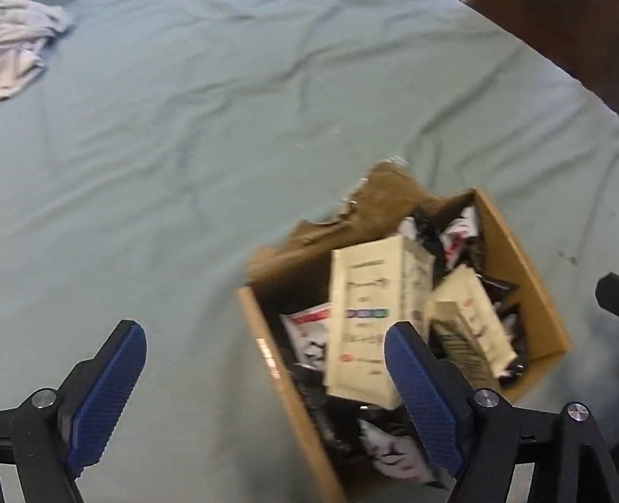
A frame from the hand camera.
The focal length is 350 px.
What distance separates the spot at (x=83, y=282) from the camera (cm)? Roughly is fine.
Answer:
That's 25 cm.
Work out how far the spot at (x=139, y=234) is from the camera's viewpoint. Answer in cm. Roughly is fine.
Answer:
Looks like 28 cm.
Looking at this photo, what's the depth of the spot at (x=510, y=249) (cm)? Roughly is fine.
Answer:
Estimated at 21 cm.
Which would the camera see as farther away: the spot at (x=552, y=64) or the spot at (x=30, y=387)?
Answer:
the spot at (x=552, y=64)
